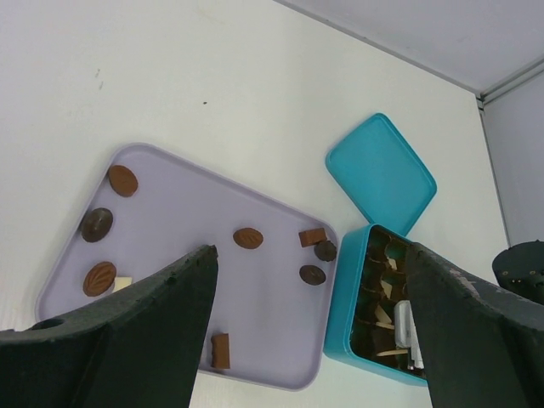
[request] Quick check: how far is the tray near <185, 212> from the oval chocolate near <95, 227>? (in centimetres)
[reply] Approx. 9.7 cm.
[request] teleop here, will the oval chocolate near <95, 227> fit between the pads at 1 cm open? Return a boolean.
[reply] False
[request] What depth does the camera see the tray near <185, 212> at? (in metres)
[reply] Approx. 0.429 m.
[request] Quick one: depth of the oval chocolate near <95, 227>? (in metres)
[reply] Approx. 0.358 m.
